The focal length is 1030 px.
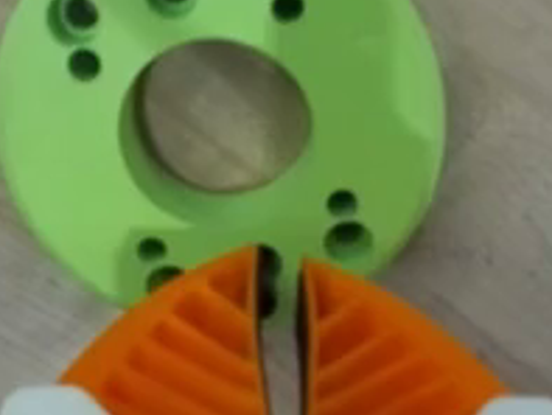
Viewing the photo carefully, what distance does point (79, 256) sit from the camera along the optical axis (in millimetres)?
212

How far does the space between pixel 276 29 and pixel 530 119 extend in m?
0.061

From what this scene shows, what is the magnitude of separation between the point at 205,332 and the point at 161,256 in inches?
1.34

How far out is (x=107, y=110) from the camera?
0.200 meters

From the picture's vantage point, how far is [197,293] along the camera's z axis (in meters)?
0.184

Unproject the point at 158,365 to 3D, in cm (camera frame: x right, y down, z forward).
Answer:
(-2.0, 2.7, 17.4)

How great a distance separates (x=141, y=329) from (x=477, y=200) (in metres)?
0.086

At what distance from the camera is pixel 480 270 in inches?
9.11

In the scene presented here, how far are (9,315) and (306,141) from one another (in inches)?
3.30

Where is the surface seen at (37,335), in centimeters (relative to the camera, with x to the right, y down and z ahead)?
(-5.6, 3.0, 23.9)

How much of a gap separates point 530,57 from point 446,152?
0.026 m

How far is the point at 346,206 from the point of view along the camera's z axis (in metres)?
0.210

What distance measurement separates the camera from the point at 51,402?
0.525 feet

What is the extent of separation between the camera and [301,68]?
196 mm

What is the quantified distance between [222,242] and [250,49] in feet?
0.132

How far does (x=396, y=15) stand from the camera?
194mm

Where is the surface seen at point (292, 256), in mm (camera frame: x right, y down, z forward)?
(3, 10, 213)

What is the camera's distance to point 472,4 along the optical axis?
211mm
